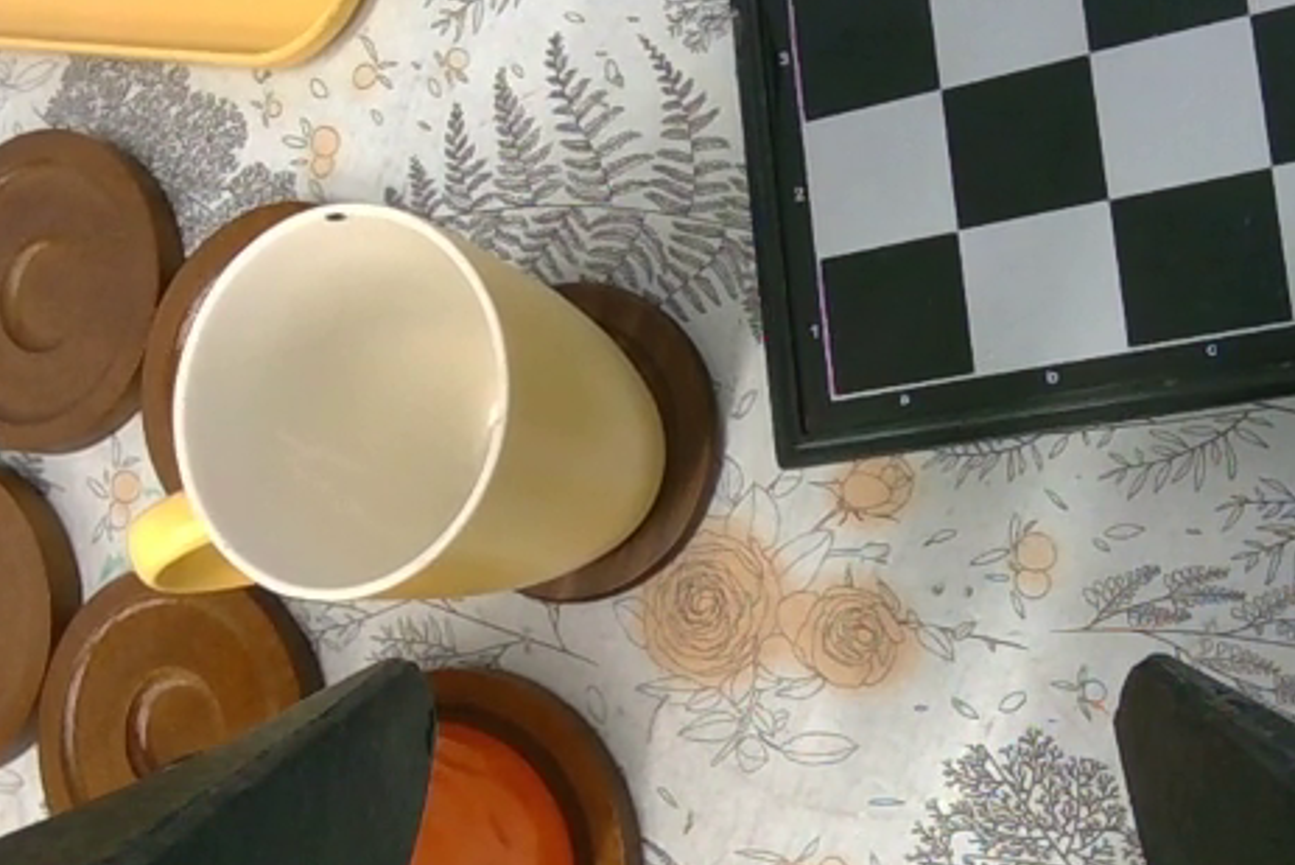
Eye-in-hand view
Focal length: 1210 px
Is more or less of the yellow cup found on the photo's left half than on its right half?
More
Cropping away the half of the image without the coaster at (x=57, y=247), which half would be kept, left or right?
Left
